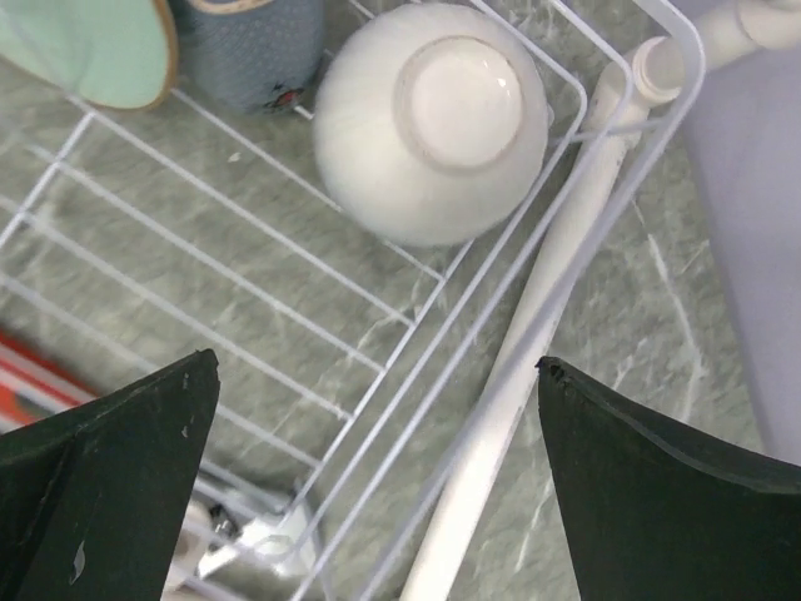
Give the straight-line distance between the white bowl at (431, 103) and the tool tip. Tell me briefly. approx 12 cm
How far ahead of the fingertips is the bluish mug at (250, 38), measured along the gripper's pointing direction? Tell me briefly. 11 cm from the fingertips.
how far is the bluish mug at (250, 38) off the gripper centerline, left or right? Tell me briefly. From here, 5 cm left.
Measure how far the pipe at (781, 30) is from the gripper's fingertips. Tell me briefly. 20 cm away.
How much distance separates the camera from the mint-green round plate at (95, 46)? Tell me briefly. Roughly 21 cm from the viewpoint.
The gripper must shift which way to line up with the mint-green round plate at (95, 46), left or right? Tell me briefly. Left, that's it.
